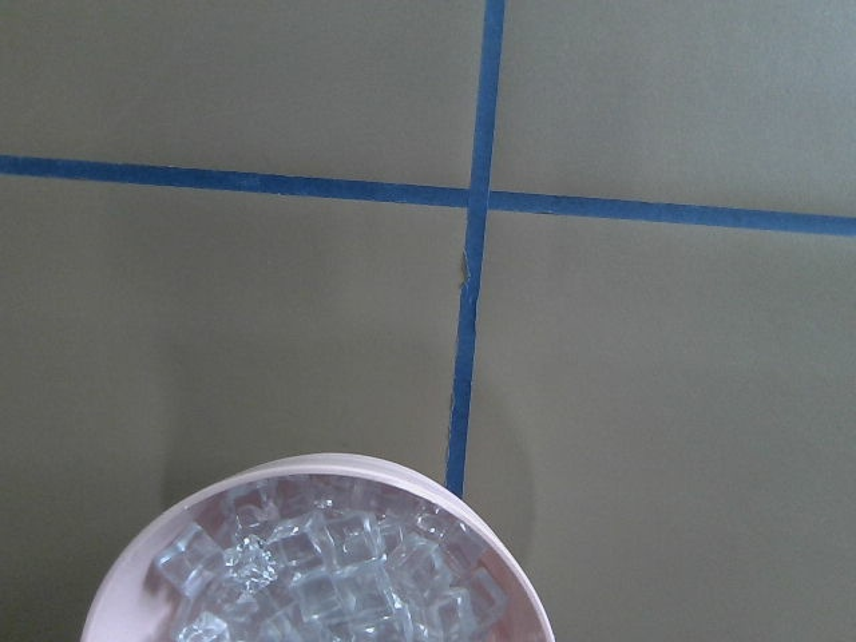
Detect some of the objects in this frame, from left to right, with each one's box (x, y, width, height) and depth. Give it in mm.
1. pink bowl: [82, 453, 473, 189]; 279 mm
2. clear ice cube: [155, 523, 67, 75]; 290 mm
3. clear ice cube: [195, 580, 66, 43]; 295 mm
4. clear ice cube: [221, 480, 55, 35]; 295 mm
5. clear ice cube: [268, 514, 56, 62]; 291 mm
6. clear ice cube: [274, 475, 40, 45]; 296 mm
7. clear ice cube: [293, 571, 52, 52]; 290 mm
8. clear ice cube: [310, 475, 44, 36]; 291 mm
9. clear ice cube: [322, 511, 61, 57]; 287 mm
10. clear ice cube: [332, 563, 61, 59]; 288 mm
11. clear ice cube: [377, 515, 30, 39]; 286 mm
12. clear ice cube: [387, 532, 66, 73]; 286 mm
13. clear ice cube: [415, 504, 40, 38]; 280 mm
14. clear ice cube: [440, 522, 47, 54]; 291 mm
15. clear ice cube: [460, 567, 48, 66]; 296 mm

